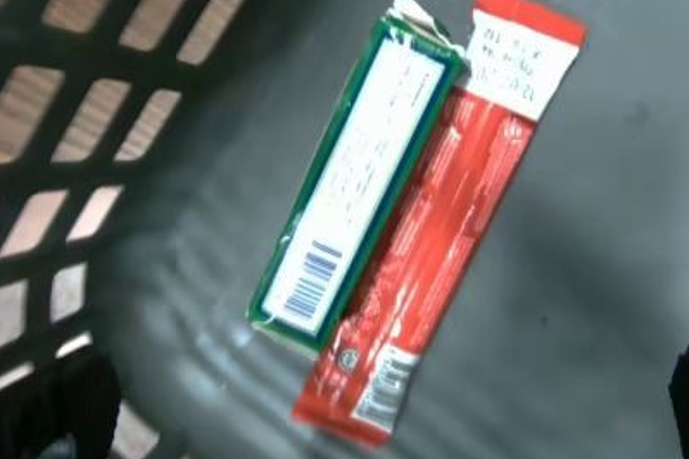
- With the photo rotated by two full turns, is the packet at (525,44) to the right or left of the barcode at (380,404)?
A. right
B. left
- A
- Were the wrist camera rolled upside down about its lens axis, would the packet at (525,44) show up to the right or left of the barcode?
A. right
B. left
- B
